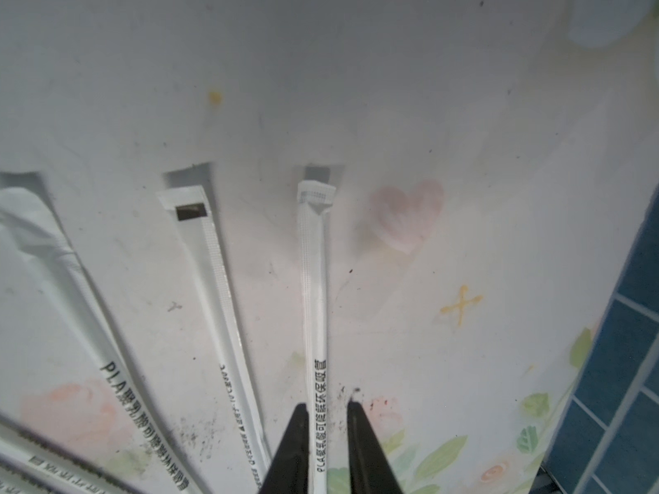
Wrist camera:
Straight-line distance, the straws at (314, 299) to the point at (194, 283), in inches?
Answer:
2.1
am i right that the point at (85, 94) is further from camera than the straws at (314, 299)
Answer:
No.
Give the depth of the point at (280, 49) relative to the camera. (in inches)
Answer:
3.7
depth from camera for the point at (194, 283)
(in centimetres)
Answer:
11.4
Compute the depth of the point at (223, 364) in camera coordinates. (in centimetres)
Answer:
13.0
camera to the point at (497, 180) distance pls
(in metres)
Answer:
0.134
